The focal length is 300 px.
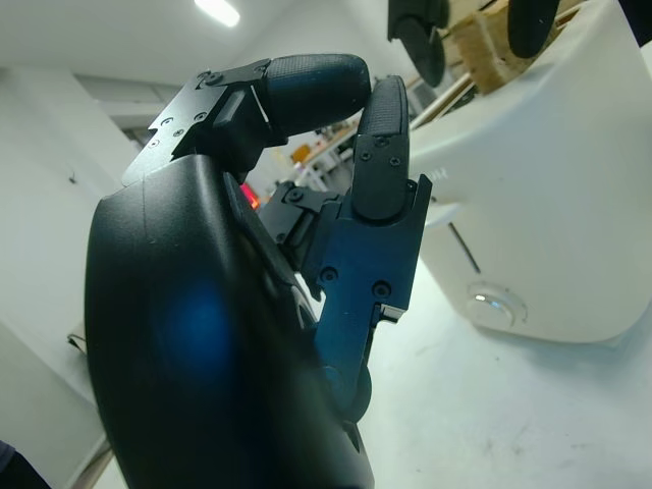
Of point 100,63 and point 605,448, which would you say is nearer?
point 605,448

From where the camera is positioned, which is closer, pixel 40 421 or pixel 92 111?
pixel 40 421

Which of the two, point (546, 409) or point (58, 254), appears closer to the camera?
point (546, 409)

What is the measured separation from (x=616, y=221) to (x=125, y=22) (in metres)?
3.233

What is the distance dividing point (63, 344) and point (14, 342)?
222 mm

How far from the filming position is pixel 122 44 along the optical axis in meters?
2.514

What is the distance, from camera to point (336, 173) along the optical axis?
289.7cm

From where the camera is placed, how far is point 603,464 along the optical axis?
5.48 inches

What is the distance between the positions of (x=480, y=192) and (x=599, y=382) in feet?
0.428

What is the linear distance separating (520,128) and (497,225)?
0.174 feet

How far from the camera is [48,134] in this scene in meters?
2.104

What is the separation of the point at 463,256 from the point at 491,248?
2.1cm

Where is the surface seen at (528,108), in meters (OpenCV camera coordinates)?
(0.099, -0.060, 0.142)

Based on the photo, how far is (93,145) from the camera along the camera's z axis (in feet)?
7.712

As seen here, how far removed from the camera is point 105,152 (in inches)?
94.84

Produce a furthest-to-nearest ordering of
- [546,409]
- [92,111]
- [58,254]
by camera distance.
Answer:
1. [92,111]
2. [58,254]
3. [546,409]

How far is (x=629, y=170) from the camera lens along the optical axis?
16.8cm

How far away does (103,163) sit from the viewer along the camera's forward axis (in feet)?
7.732

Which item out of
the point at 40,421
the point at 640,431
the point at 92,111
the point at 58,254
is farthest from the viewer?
the point at 92,111

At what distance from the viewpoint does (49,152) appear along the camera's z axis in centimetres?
206.5

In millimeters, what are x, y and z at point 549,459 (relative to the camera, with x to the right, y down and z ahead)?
(122, 118, 155)

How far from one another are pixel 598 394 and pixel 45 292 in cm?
235.3

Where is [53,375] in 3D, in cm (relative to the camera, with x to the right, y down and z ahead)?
(-144.1, 75.5, 161.6)
